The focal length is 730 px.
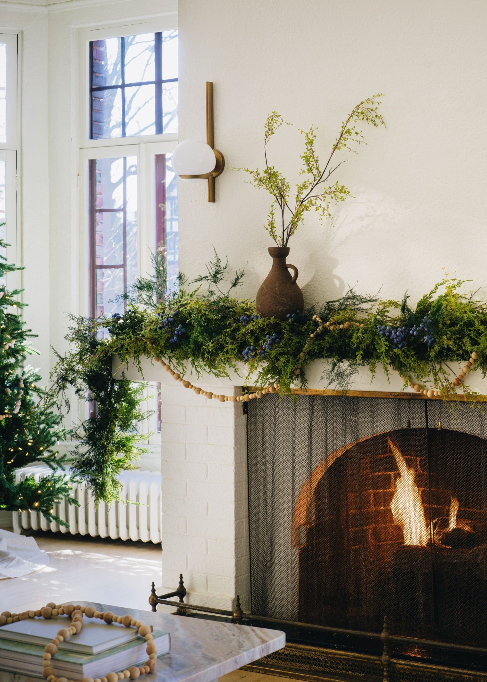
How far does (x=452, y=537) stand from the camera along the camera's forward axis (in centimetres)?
262

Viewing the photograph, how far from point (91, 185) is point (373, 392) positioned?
9.39ft

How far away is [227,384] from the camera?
284 cm

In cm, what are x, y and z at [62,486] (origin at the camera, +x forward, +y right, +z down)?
(431, -107, 86)

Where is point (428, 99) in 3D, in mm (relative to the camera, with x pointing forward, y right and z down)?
(2566, 652, -850)

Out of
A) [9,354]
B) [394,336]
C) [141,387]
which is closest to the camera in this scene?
[394,336]

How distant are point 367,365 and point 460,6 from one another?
127 cm

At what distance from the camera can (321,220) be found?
2770 millimetres

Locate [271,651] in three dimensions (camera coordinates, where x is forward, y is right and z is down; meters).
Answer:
(1.34, 0.05, 0.57)

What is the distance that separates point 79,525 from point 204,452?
1.85 metres

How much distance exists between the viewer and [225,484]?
294cm

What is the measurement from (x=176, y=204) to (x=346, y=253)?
6.77 ft

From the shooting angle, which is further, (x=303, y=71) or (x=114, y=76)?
(x=114, y=76)

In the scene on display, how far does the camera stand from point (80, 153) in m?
4.75

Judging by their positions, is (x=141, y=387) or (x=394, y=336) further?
(x=141, y=387)

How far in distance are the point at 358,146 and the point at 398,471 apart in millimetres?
1207

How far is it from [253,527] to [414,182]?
149 cm

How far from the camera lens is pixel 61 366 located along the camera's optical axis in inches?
117

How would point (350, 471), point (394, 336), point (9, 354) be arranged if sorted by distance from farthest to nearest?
point (9, 354), point (350, 471), point (394, 336)

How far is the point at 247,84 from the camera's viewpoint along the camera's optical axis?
2.92 metres

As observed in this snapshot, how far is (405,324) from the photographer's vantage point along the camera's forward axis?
7.90 ft

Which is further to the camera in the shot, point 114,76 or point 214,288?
point 114,76

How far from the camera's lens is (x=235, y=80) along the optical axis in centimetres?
295
